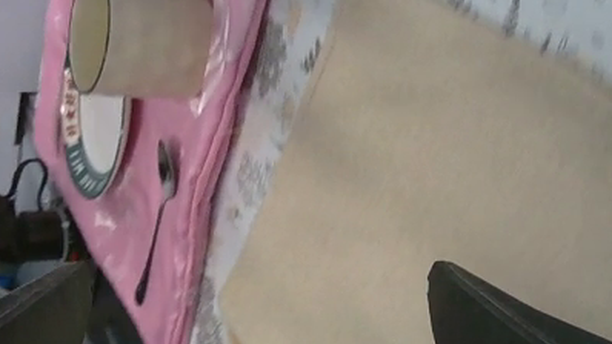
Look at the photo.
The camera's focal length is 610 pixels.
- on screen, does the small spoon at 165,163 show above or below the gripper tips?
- above
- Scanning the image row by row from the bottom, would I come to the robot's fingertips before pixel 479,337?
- no
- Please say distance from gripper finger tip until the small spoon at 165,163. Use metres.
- 0.361 m
